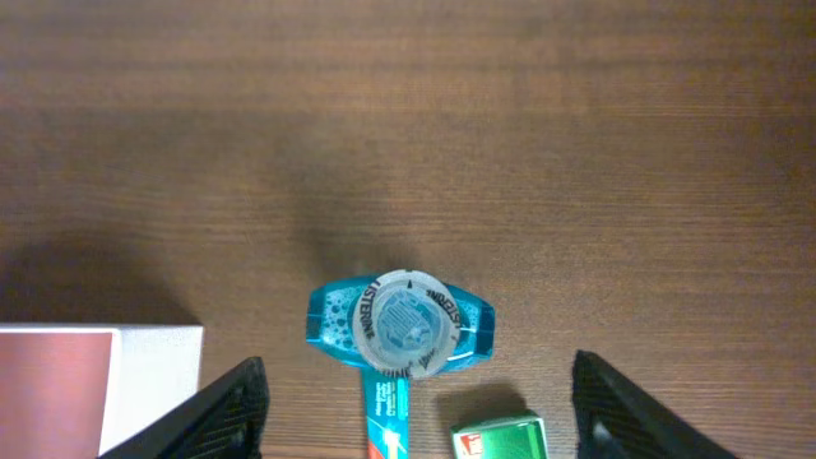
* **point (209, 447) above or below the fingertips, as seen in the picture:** Below.
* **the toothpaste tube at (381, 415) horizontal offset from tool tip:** Left by 1.5 cm.
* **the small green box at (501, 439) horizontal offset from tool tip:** Right by 5.9 cm.
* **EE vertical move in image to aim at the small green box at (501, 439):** Down.
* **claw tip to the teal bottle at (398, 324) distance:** 2.6 cm.
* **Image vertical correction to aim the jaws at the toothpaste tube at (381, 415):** Down.
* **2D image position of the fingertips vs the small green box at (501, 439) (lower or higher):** Higher.
